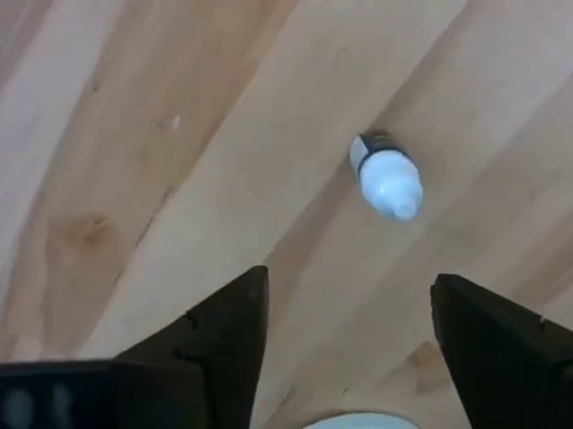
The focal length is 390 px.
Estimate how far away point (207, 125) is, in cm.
13.7
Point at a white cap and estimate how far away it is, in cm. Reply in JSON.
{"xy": [387, 184], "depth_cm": 10.9}
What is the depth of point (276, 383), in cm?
19.8
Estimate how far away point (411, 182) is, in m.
0.11
